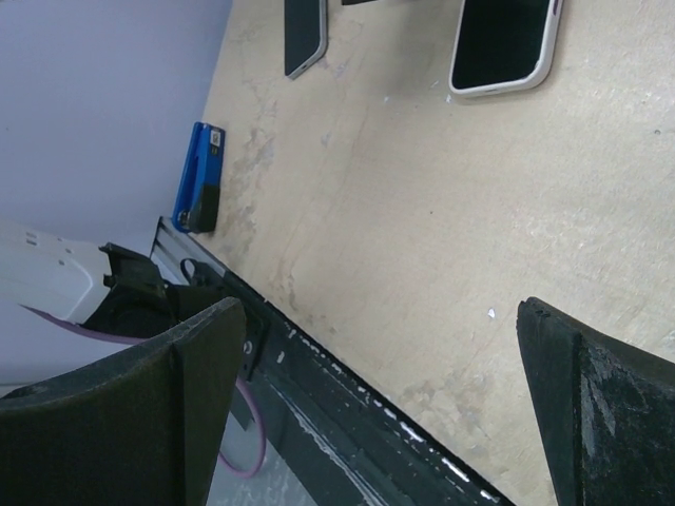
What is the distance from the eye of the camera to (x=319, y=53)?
47.9 centimetres

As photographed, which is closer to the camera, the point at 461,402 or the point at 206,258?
the point at 461,402

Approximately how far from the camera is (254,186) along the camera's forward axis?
56.1cm

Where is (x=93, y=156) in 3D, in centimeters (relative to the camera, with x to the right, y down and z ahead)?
(-34.5, -13.7, 69.1)

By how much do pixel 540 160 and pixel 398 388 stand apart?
19.1 cm

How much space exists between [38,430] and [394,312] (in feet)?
0.990

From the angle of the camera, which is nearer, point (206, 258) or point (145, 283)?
point (145, 283)

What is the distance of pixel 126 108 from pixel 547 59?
0.610 meters

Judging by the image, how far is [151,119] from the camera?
2.341 feet

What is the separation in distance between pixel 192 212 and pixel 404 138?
0.356m

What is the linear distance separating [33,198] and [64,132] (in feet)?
0.330

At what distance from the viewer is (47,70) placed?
632mm

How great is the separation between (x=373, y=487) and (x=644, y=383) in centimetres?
31.0

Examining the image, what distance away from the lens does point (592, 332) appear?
10.4 cm

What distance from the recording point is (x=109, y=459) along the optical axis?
80 millimetres

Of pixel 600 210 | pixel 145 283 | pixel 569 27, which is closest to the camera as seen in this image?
pixel 600 210

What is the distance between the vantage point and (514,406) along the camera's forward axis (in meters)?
0.266

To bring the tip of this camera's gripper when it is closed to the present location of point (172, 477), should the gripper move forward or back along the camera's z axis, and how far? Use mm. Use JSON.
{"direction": "back", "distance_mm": 47}

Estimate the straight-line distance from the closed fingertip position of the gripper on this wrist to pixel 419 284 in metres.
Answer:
0.196

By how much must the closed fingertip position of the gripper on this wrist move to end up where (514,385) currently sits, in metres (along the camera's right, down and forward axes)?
(0.093, 0.063, 0.119)

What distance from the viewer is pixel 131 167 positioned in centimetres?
72.1

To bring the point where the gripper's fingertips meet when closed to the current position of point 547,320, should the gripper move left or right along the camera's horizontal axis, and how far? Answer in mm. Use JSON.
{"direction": "right", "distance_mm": 42}

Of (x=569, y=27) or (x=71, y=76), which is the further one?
(x=71, y=76)

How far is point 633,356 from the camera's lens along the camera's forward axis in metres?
0.088

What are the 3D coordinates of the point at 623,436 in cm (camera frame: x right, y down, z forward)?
(5.2, 3.4, 7.8)

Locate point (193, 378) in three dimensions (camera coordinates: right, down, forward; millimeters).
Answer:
(-34, 30, 113)

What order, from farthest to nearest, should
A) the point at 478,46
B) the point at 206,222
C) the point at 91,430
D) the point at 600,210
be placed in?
the point at 206,222 > the point at 478,46 > the point at 600,210 > the point at 91,430
